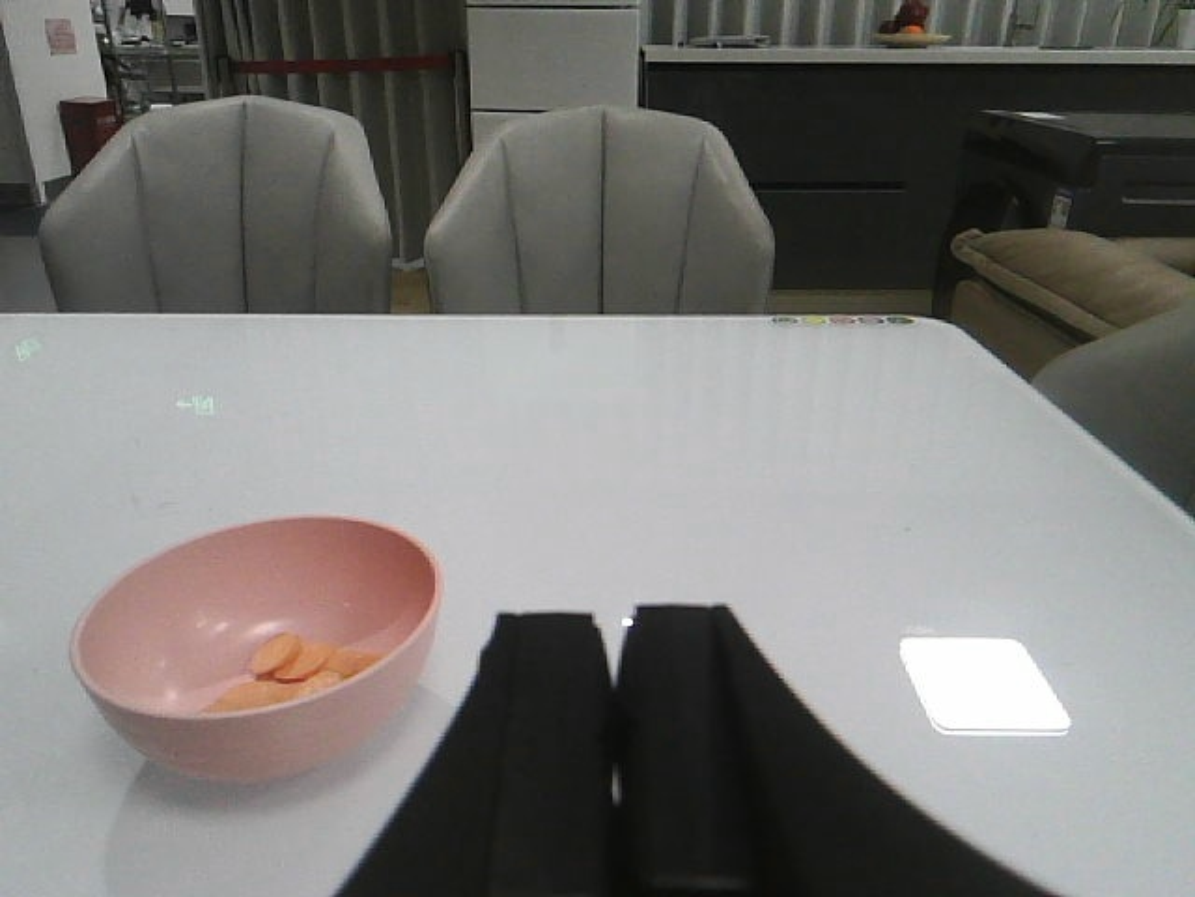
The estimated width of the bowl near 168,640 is 0.126m.
